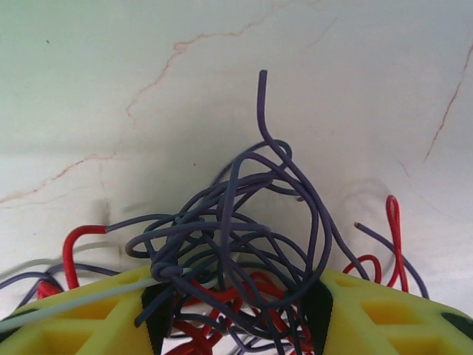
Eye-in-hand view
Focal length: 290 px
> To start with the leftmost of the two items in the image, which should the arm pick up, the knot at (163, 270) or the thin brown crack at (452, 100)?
the knot
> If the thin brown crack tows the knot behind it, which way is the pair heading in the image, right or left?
right
